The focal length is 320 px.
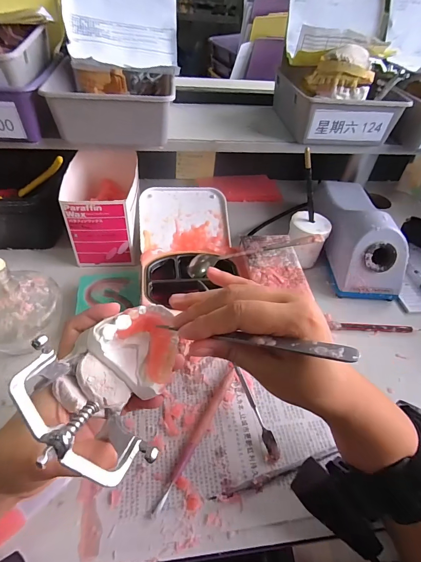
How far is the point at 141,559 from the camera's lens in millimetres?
244

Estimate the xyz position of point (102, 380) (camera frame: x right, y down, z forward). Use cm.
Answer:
(-7.4, 6.8, 22.1)

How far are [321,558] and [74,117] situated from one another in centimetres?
61.7

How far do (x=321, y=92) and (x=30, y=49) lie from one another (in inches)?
14.81

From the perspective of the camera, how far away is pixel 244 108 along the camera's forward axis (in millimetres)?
554

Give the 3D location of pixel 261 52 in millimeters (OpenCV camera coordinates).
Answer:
(119, -532, 750)

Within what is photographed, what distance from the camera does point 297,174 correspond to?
68.0cm

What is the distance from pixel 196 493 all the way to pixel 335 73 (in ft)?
1.682

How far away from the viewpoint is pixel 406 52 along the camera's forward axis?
20.82 inches

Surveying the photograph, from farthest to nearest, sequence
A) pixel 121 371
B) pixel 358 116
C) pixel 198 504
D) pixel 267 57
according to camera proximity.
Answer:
1. pixel 267 57
2. pixel 358 116
3. pixel 198 504
4. pixel 121 371

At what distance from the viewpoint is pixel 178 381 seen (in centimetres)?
34.6

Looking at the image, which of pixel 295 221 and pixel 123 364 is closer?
pixel 123 364

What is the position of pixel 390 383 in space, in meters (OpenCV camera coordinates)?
(0.205, 0.117, 0.367)

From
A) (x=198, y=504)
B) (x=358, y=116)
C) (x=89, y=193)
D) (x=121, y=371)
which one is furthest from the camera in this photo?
(x=89, y=193)

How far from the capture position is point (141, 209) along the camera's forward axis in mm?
453

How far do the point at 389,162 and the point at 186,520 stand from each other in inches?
30.39

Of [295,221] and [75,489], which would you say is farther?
[295,221]

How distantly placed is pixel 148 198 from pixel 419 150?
410mm

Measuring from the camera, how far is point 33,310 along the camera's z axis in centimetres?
32.6

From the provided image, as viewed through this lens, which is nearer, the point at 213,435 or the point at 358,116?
the point at 213,435

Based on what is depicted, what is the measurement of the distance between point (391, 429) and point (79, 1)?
0.603m

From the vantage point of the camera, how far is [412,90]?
55.6cm

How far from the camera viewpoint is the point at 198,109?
530 millimetres
